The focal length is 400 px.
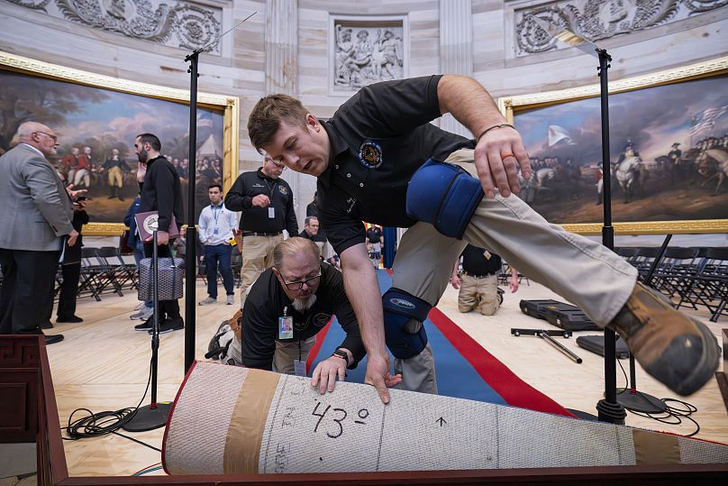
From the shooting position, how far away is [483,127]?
91 centimetres

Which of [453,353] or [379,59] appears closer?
[453,353]

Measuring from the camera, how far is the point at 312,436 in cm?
91

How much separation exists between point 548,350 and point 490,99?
2.47m

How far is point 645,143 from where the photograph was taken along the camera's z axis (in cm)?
812

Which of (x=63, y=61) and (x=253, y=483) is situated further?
(x=63, y=61)

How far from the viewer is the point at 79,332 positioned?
3557 mm

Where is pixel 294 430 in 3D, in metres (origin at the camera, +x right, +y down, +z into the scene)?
(-0.16, 0.43, 0.92)

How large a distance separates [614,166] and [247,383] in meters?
9.54

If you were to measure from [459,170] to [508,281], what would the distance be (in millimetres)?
7720

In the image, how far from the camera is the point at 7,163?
300 cm

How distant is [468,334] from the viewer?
11.3 ft

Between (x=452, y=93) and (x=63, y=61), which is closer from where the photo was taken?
(x=452, y=93)

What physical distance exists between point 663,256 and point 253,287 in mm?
6677

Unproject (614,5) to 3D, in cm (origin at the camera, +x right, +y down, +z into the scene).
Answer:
(528, -499, 847)

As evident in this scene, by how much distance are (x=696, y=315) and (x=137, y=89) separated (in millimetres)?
10075

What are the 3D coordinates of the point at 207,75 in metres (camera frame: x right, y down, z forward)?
(-3.53, -3.78, 9.09)

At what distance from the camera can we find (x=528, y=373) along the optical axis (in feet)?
7.82

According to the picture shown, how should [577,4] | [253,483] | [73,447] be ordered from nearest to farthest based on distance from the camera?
1. [253,483]
2. [73,447]
3. [577,4]

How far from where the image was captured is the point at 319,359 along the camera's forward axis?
256 cm

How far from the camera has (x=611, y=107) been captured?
8602mm

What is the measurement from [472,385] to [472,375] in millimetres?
184

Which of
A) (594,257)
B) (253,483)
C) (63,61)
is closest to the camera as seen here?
(253,483)
